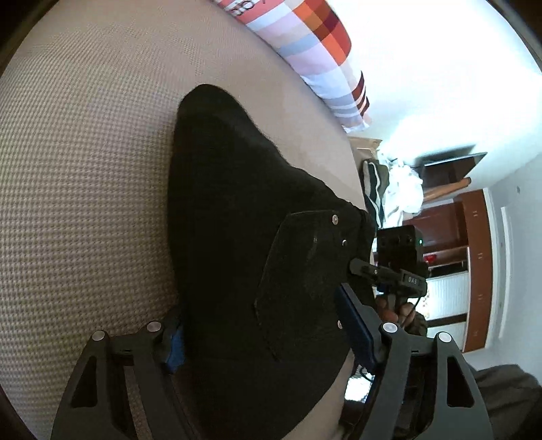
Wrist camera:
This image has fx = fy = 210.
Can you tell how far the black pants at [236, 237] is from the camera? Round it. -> 12 cm
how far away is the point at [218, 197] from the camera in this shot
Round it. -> 11 cm
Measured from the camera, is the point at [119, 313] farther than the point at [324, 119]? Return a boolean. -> false
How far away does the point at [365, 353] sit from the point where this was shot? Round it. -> 7 cm
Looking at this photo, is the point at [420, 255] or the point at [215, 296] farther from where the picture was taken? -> the point at [420, 255]
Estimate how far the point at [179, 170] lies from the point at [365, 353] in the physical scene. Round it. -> 13 cm
